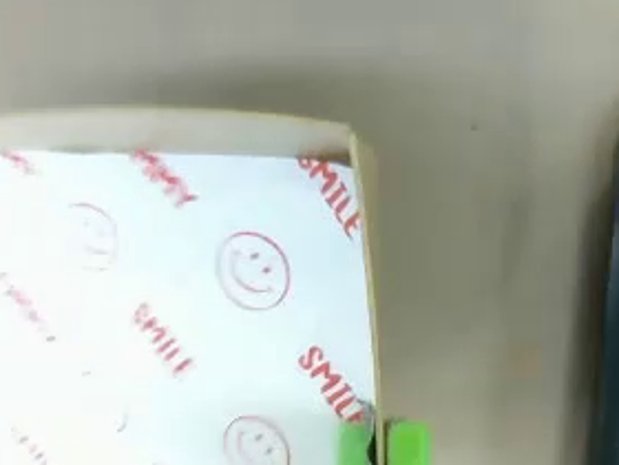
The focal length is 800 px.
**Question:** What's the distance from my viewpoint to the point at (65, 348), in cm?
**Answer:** 32.3 cm, roughly.

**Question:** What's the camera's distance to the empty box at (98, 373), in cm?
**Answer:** 31.6 cm, roughly.

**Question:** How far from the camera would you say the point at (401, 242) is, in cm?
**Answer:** Maybe 32.3 cm.

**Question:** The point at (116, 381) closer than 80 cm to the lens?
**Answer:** Yes.

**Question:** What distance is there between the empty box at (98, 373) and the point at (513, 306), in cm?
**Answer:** ~17.1 cm

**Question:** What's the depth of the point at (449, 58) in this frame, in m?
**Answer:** The camera is 0.312 m from the point at (449, 58).

